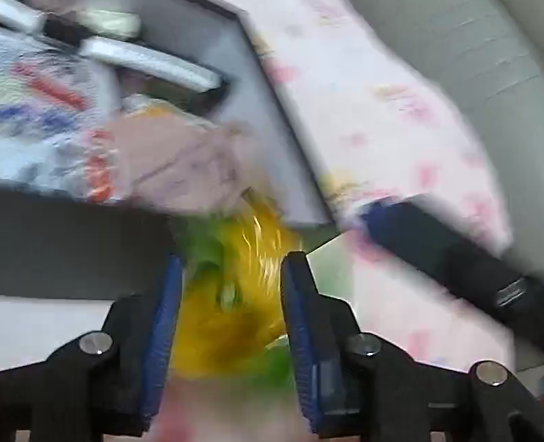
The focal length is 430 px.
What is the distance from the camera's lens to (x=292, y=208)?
1.080 feet

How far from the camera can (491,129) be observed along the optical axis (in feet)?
2.40

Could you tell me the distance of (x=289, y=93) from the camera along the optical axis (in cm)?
47.9

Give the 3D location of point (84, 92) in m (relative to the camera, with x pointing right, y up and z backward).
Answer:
(-0.134, 0.089, -0.273)

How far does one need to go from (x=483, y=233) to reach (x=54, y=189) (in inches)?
20.00

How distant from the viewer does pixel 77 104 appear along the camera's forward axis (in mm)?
265

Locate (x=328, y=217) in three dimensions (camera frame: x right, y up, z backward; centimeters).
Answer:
(4.1, 0.2, -30.6)

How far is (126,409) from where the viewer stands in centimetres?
6.7

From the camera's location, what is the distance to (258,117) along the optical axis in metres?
0.36

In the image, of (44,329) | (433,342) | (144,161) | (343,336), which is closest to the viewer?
(343,336)

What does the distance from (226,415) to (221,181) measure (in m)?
0.17

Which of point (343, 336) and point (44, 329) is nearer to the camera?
point (343, 336)

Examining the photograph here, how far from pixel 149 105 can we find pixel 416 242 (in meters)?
0.26

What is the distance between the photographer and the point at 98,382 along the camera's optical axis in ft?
0.23

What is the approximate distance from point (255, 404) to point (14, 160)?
9.50 inches

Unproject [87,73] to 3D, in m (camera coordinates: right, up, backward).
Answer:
(-0.137, 0.108, -0.282)

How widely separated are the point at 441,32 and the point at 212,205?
0.75 m

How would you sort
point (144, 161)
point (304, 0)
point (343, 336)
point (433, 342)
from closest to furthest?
point (343, 336) → point (144, 161) → point (433, 342) → point (304, 0)

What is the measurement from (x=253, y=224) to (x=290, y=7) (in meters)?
0.54

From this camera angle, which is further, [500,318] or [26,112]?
[26,112]

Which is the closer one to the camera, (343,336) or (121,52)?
(343,336)

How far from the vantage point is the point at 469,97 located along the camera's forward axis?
0.75 meters

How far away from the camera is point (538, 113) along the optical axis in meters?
0.70
